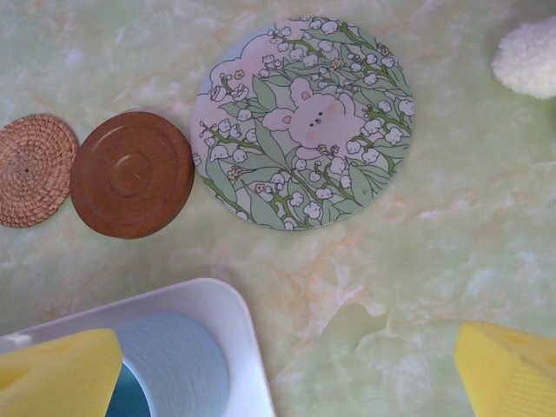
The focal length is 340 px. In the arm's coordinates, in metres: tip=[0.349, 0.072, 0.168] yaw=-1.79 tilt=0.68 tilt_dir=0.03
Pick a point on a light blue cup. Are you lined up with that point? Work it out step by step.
Light blue cup: at (175, 360)
Going straight down, the gripper lands at: (330, 306)
Offset right in the picture ≈ -0.085 m
Offset up in the picture ≈ -0.026 m
Picture right, in the arm's axes = (cos(yaw), sin(yaw)) = (cos(-1.79), sin(-1.79)) = (-0.217, -0.976)
Picture up, in the arm's axes = (-sin(yaw), cos(yaw)) = (0.976, -0.217)
Move = offset right × picture right + offset up × picture up = -0.085 × (-0.217, -0.976) + (-0.026) × (0.976, -0.217) = (-0.007, 0.089) m
New position = tip + move = (0.349, 0.072) + (-0.007, 0.089) = (0.342, 0.161) m
Length of the move = √((-0.007)² + 0.089²) = 0.089 m
Lined up (within 0.02 m)? 0.089 ≥ 0.02, so no
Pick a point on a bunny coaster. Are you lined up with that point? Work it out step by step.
Bunny coaster: at (301, 123)
Going straight down, the gripper lands at: (330, 306)
Offset right in the picture ≈ -0.014 m
Offset up in the picture ≈ 0.139 m
Picture right, in the arm's axes = (cos(yaw), sin(yaw)) = (cos(-1.79), sin(-1.79)) = (-0.217, -0.976)
Picture up, in the arm's axes = (-sin(yaw), cos(yaw)) = (0.976, -0.217)
Move = offset right × picture right + offset up × picture up = -0.014 × (-0.217, -0.976) + 0.139 × (0.976, -0.217) = (0.139, -0.016) m
New position = tip + move = (0.349, 0.072) + (0.139, -0.016) = (0.488, 0.056) m
Length of the move = √(0.139² + (-0.016)²) = 0.140 m
Lined up (within 0.02 m)? 0.140 ≥ 0.02, so no
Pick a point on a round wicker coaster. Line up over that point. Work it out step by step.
Round wicker coaster: at (37, 142)
Going straight down, the gripper lands at: (330, 306)
Offset right in the picture ≈ -0.257 m
Offset up in the picture ≈ 0.149 m
Picture right, in the arm's axes = (cos(yaw), sin(yaw)) = (cos(-1.79), sin(-1.79)) = (-0.217, -0.976)
Picture up, in the arm's axes = (-sin(yaw), cos(yaw)) = (0.976, -0.217)
Move = offset right × picture right + offset up × picture up = -0.257 × (-0.217, -0.976) + 0.149 × (0.976, -0.217) = (0.201, 0.218) m
New position = tip + move = (0.349, 0.072) + (0.201, 0.218) = (0.550, 0.290) m
Length of the move = √(0.201² + 0.218²) = 0.297 m
Lined up before moving (within 0.02 m)? 0.297 ≥ 0.02, so no
